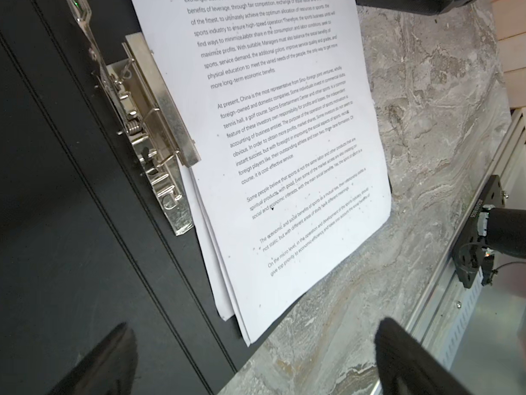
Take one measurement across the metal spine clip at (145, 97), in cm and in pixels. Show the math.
Actual size ~ 3.2 cm
Endpoints: (114, 112), (166, 87)
Size in pixels = sqrt((166 - 114)**2 + (112 - 87)**2) = 58 px
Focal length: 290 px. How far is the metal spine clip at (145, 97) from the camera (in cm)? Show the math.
Depth = focal length * actual size / size in pixels = 290 * 3.2 / 58 = 16.0 cm
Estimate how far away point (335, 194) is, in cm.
26.6
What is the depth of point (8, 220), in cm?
13.5
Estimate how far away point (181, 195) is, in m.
0.182
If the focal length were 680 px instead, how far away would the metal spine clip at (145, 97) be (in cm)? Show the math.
Depth = focal length * actual size / size in pixels = 680 * 3.2 / 58 = 37.5 cm
